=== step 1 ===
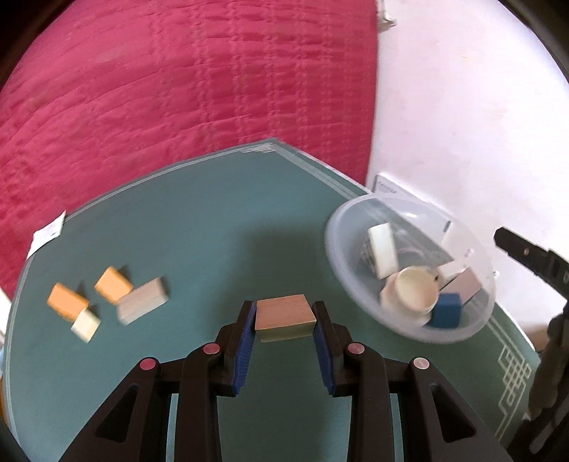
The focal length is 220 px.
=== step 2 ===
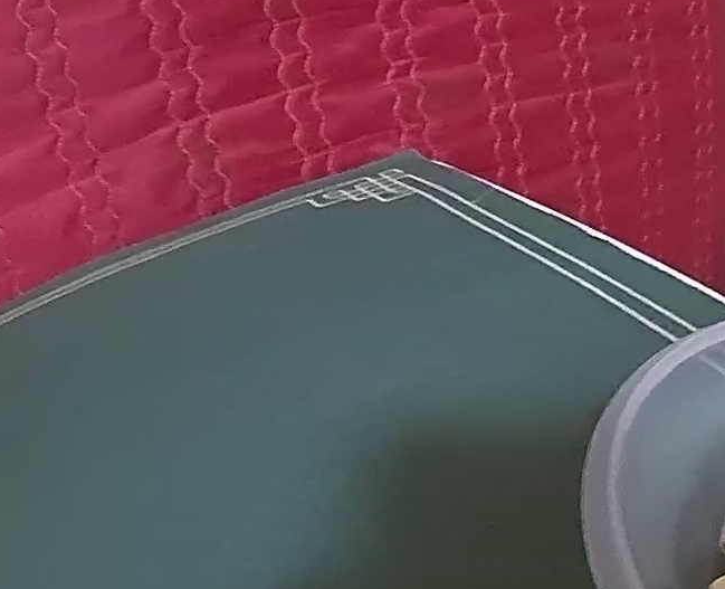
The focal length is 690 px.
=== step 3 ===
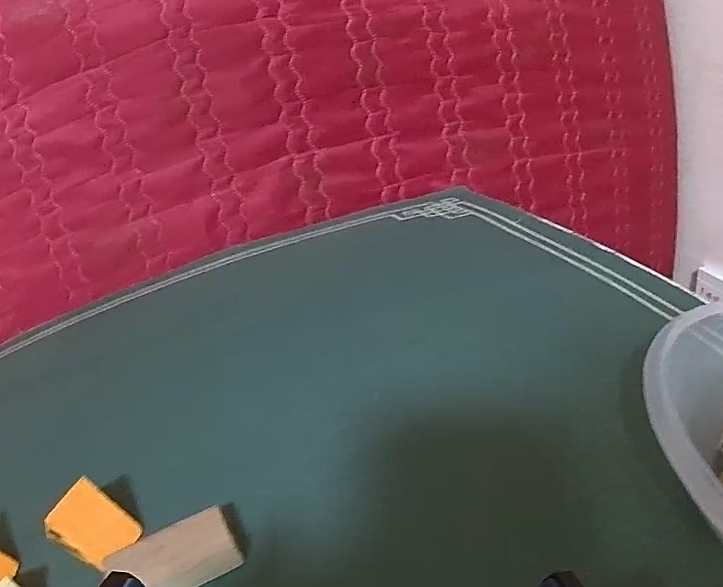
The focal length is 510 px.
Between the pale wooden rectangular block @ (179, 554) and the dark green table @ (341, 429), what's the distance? 10.8cm.
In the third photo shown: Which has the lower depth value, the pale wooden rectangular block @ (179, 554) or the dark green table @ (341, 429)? The pale wooden rectangular block.
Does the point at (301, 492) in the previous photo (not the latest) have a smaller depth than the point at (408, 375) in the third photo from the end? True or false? False.
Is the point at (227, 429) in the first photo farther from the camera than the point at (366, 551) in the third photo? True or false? False.
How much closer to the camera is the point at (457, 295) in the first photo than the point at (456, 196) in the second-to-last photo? 32.7cm.
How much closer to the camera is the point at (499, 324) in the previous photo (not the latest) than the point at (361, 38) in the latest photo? 23.9cm.
